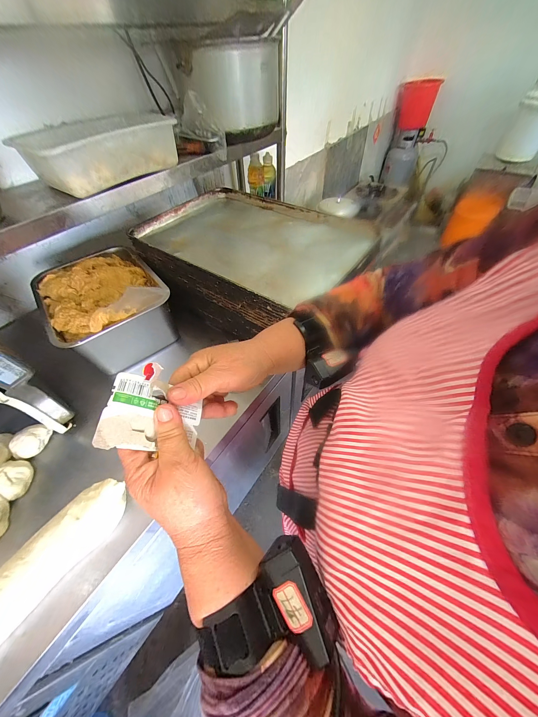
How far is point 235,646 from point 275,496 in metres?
1.106

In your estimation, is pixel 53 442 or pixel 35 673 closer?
pixel 35 673

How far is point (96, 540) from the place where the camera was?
0.401m

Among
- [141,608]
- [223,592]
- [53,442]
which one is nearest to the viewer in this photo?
[223,592]

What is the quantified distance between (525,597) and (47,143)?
106.6 cm

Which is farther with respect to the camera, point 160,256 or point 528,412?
point 160,256

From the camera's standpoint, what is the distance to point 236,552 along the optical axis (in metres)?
0.191

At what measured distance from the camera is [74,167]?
0.515m

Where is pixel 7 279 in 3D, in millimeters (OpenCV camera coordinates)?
(-773, -235, 714)

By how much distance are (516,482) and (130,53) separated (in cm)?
113.1

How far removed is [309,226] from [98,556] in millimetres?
881

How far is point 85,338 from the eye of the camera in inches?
19.67

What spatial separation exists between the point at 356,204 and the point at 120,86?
1667 mm

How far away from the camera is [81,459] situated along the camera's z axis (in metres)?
0.500

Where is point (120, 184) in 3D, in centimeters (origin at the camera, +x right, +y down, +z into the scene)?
(-36.4, -42.6, 59.1)

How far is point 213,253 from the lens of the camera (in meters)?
0.617

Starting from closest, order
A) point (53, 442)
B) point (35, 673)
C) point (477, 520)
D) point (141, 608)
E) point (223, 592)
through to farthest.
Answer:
point (477, 520), point (223, 592), point (35, 673), point (53, 442), point (141, 608)

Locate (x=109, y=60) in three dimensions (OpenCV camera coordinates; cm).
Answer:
(-40.4, -75.6, 61.2)

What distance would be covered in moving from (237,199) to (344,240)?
43.5 centimetres

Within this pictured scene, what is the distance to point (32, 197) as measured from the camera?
606 millimetres

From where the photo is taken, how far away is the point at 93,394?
616mm

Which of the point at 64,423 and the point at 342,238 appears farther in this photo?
the point at 342,238

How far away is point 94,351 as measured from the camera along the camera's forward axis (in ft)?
1.851
